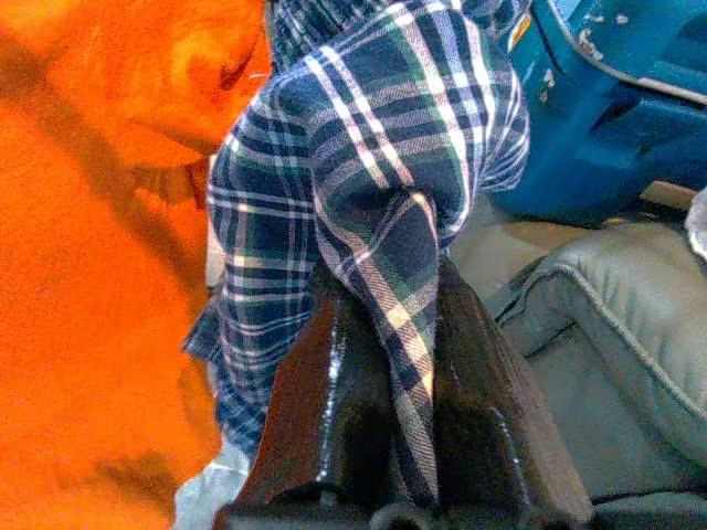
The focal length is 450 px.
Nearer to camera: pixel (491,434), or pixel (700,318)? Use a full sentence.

Pixel (491,434) and pixel (700,318) differ in depth, and the closer of them is pixel (491,434).

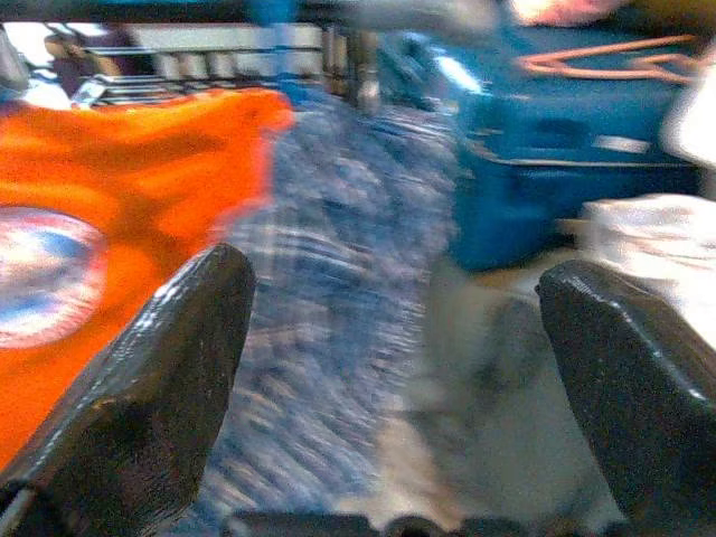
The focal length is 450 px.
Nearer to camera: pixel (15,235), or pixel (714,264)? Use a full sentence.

Pixel (15,235) and pixel (714,264) differ in depth, and the closer of them is pixel (15,235).

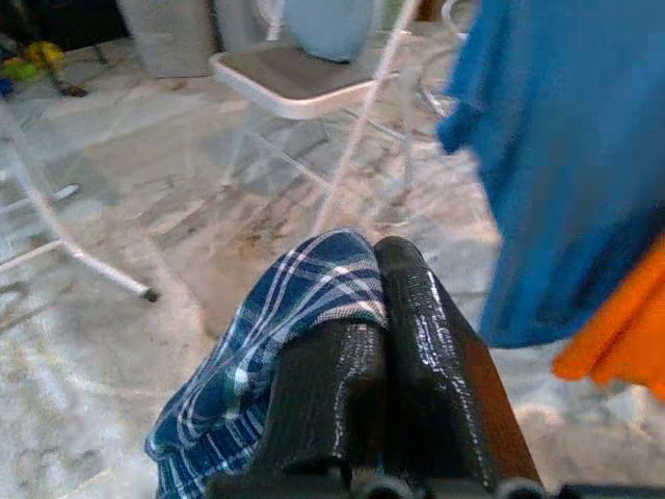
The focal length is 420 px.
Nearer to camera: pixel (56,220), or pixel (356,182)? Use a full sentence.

Pixel (56,220) and pixel (356,182) differ in depth, and the closer of them is pixel (56,220).

